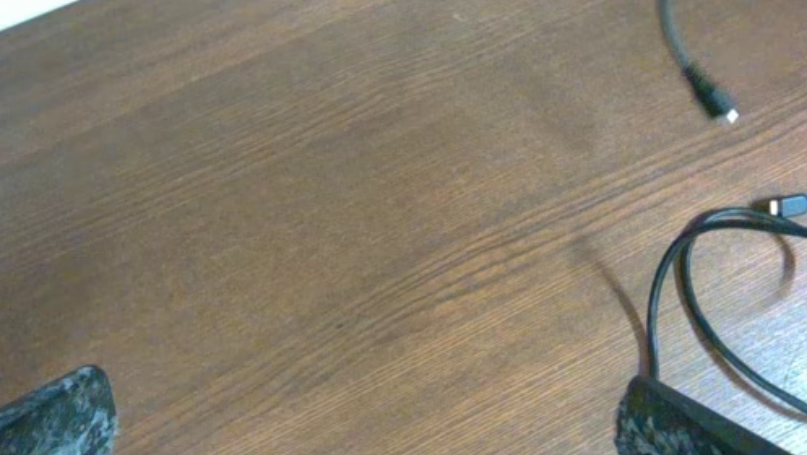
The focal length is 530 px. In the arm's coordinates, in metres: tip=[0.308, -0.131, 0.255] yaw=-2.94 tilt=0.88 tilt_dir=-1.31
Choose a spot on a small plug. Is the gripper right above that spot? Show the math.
Small plug: at (716, 101)
Where the gripper would land: (401, 437)
Error right in the image ≈ 0.255 m
Error up in the image ≈ 0.248 m
Image right, in the arm's axes = (cos(yaw), sin(yaw)) = (cos(-2.94), sin(-2.94)) = (-0.980, -0.200)
Image up, in the arm's axes = (-sin(yaw), cos(yaw)) = (0.200, -0.980)
Move = error right × image right + error up × image up = 0.255 × (-0.980, -0.200) + 0.248 × (0.200, -0.980) = (-0.200, -0.294) m
Target = tip + move = (0.308, -0.131) + (-0.200, -0.294) = (0.108, -0.425) m
Distance to move = √((-0.200)² + (-0.294)²) = 0.356 m
Lined up (within 0.02 m)? 0.356 ≥ 0.02, so no
